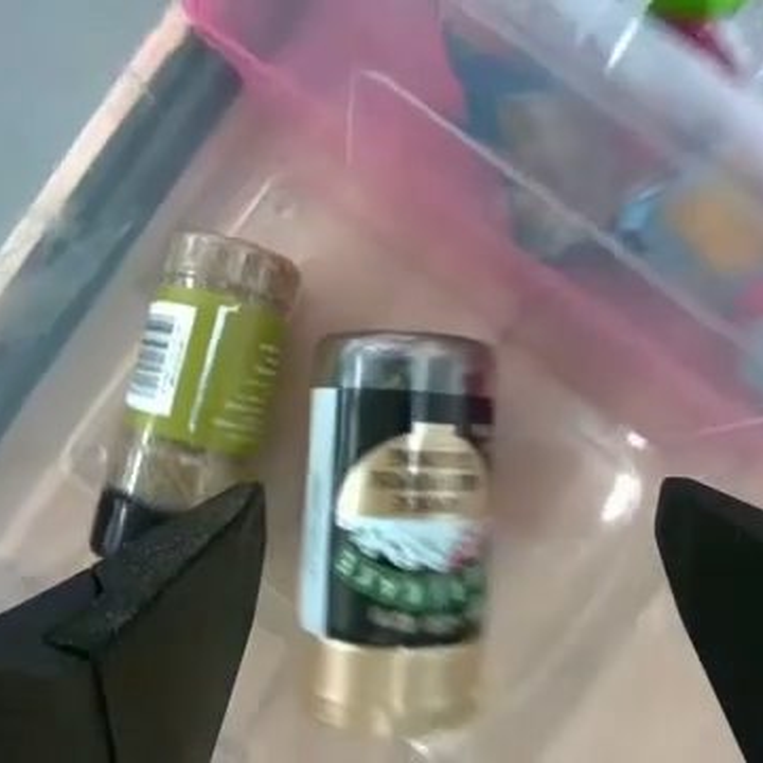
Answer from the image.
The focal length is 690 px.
Operator: Estimate the left/right move needed to align the gripper with the gold-coloured lid at pixel 395,687.
Robot: Maybe 0.012 m left.
Operator: gripper to the black cap at pixel 119,520: go left or go right?
Robot: I'd say left.
Operator: How much reach is still needed along the approach axis to get level with the gold-coloured lid at pixel 395,687?
Robot: That'd be 0.052 m.
Operator: Forward gap along the approach axis between gripper tips and the black cap at pixel 119,520?
Robot: Estimated 0.085 m.
